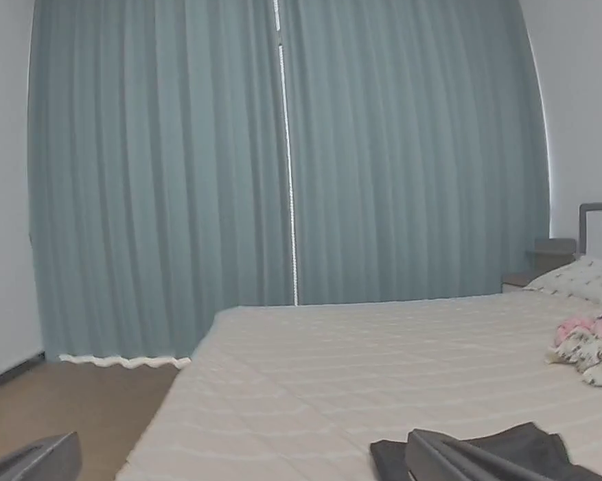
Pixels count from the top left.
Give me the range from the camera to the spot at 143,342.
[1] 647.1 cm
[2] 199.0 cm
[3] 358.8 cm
[2]
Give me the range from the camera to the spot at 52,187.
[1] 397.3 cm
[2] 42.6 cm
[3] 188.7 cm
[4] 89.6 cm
[3]
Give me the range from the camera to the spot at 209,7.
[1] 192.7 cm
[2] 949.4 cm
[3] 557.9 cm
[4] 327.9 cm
[1]
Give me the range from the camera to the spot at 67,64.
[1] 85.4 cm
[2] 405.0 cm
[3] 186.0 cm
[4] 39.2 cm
[3]
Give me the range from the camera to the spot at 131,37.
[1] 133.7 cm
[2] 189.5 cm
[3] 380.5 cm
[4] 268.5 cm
[2]
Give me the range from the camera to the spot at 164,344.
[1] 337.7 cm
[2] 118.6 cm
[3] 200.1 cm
[3]
